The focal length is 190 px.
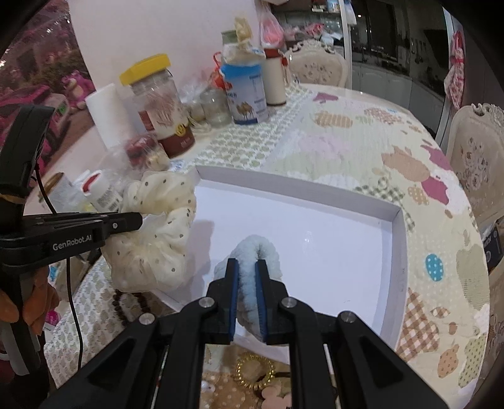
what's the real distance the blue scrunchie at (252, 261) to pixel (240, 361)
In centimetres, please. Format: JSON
{"value_cm": 12.4}
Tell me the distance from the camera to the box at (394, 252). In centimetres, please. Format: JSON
{"value_cm": 18.3}
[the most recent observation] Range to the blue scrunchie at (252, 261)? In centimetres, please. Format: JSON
{"value_cm": 11.4}
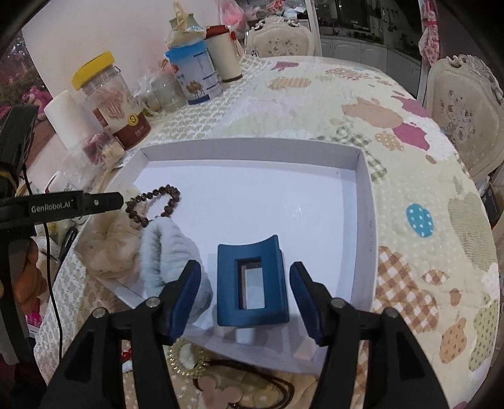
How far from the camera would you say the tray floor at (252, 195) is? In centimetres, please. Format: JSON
{"value_cm": 20.7}
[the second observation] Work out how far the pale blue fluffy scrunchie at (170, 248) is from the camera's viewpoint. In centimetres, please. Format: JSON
{"value_cm": 14.0}
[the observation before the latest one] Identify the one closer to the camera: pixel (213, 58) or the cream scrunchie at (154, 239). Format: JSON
{"value": "cream scrunchie at (154, 239)"}
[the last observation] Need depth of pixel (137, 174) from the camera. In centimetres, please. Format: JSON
{"value_cm": 29.2}
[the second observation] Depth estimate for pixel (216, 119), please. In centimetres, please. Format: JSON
{"value_cm": 33.9}
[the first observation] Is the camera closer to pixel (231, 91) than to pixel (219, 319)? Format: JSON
{"value": false}
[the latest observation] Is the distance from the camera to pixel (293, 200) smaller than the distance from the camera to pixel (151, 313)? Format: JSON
{"value": false}
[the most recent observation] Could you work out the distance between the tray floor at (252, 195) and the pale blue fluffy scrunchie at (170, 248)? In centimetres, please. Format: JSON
{"value_cm": 10.5}
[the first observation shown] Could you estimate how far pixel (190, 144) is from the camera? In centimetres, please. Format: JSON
{"value_cm": 44.5}
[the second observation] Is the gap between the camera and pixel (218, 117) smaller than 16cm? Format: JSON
{"value": false}
